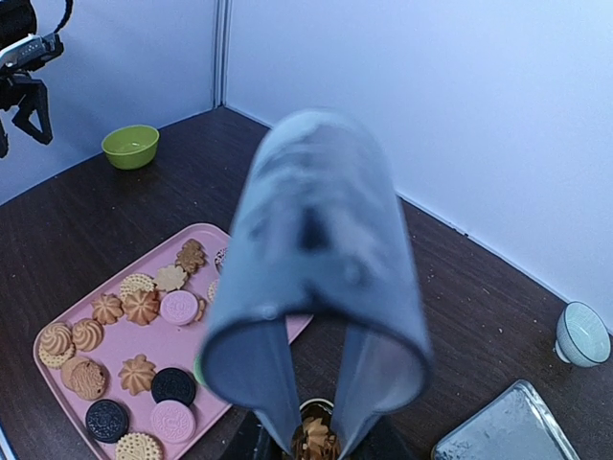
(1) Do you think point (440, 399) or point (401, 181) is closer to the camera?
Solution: Point (440, 399) sits closer.
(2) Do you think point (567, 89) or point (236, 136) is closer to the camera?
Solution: Point (567, 89) sits closer.
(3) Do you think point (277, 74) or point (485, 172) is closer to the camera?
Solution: Point (485, 172) sits closer.
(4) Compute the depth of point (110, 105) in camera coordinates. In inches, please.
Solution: About 22.7 in from the camera.
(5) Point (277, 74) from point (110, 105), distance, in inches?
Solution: Around 14.9 in, point to point.
